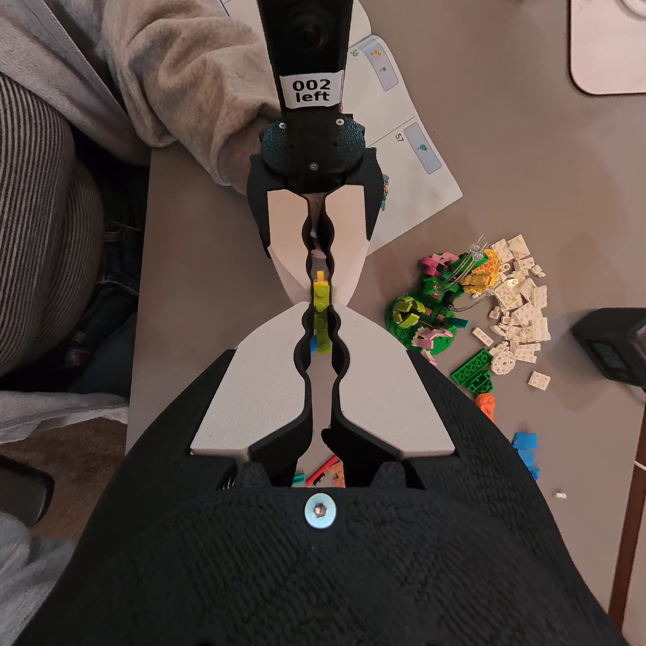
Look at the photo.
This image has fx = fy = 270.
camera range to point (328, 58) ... 6 inches.
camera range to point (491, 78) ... 11 inches.
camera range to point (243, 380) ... 3 inches.
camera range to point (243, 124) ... 9 inches.
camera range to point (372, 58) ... 11 inches.
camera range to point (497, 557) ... 2 inches.
